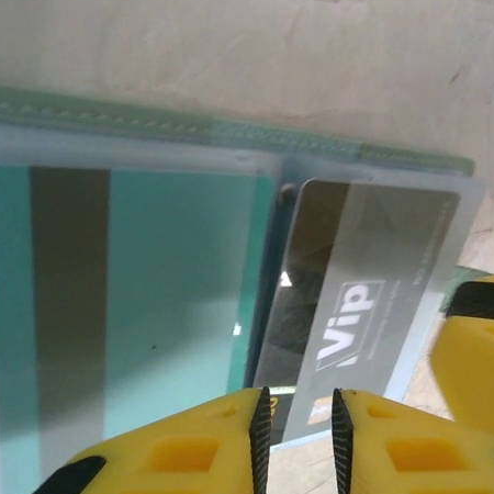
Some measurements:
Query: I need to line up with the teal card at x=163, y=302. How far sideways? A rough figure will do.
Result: left: 3 centimeters
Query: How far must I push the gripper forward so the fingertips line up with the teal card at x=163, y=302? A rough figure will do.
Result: roughly 1 centimeter
